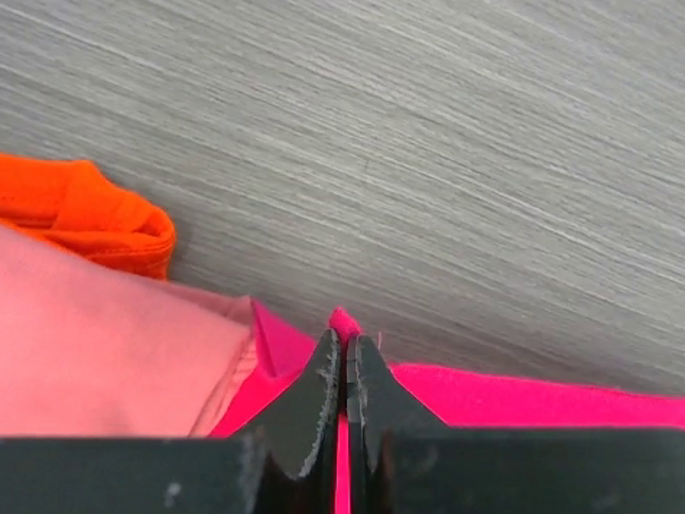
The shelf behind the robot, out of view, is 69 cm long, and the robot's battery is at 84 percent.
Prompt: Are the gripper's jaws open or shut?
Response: The gripper's jaws are shut, with the tips pinching some fabric.

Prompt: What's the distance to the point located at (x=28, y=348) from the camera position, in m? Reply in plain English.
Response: Roughly 0.175 m.

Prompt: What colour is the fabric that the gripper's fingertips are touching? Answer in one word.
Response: Pink

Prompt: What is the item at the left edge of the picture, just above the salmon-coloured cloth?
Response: A folded orange cloth

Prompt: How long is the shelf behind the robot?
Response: The shelf behind the robot is 69 cm long.

